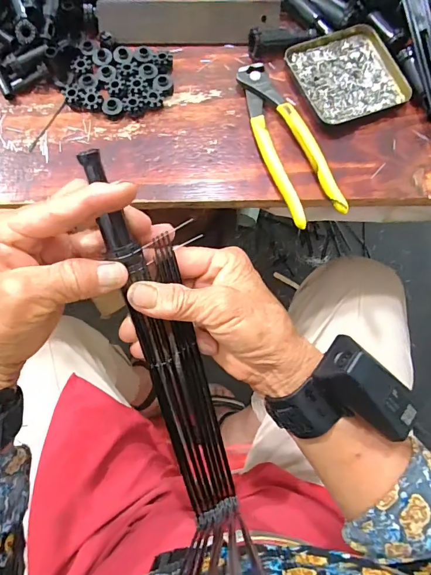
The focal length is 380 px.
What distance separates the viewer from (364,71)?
0.373m

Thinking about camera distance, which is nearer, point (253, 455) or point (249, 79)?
point (249, 79)

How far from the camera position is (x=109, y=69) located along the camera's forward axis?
361 mm

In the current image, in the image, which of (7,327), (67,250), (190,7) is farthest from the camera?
(190,7)

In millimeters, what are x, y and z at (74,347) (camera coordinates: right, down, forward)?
(-191, 82, 519)

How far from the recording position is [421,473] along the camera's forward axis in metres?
0.251

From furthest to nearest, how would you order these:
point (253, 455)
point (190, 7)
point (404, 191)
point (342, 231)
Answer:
point (342, 231)
point (253, 455)
point (190, 7)
point (404, 191)

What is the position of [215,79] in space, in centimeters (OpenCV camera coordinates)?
(0.0, -20.3, 37.2)

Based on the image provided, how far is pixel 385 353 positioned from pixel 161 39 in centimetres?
42.1

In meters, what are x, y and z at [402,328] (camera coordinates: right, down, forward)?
(0.223, 0.048, 0.454)

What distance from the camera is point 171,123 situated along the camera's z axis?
36.0 centimetres

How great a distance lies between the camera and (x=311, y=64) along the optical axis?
0.372 metres

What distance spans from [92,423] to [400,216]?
416mm

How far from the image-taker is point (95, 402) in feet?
1.508

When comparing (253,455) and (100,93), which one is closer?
(100,93)

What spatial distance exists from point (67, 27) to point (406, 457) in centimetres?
47.0

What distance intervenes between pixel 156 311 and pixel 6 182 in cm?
21.5

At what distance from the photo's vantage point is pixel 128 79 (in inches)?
14.11

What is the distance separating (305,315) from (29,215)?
37.0 centimetres

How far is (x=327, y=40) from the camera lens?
378 mm

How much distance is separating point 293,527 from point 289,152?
1.077 feet

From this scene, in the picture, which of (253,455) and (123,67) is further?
(253,455)

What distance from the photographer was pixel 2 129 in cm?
35.6
